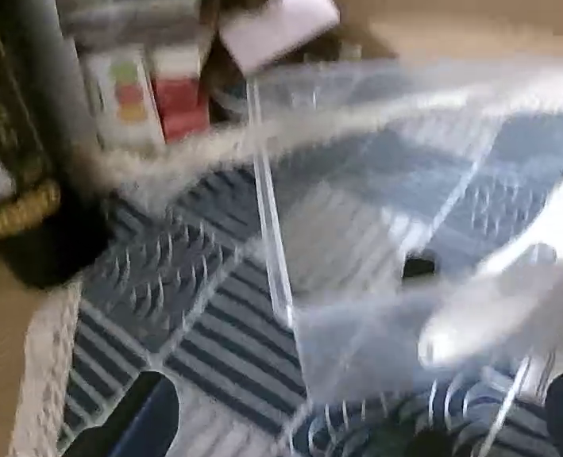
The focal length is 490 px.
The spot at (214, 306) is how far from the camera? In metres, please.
0.234 m
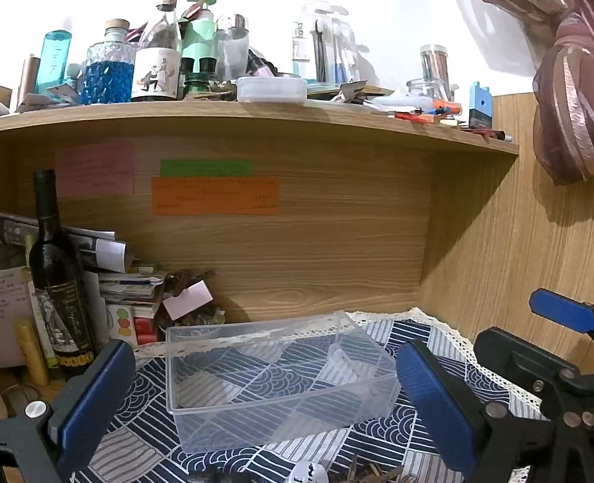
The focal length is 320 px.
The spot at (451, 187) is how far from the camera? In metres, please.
0.543 m
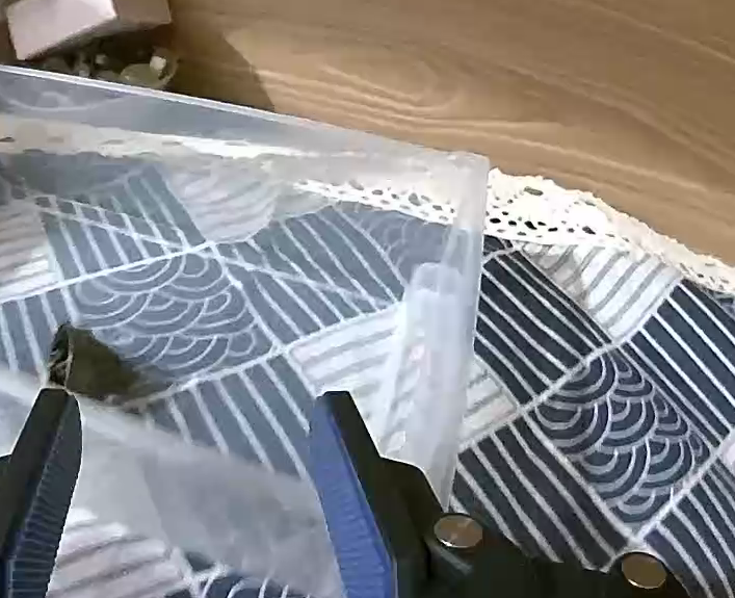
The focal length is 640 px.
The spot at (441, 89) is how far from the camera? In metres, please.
0.363 m
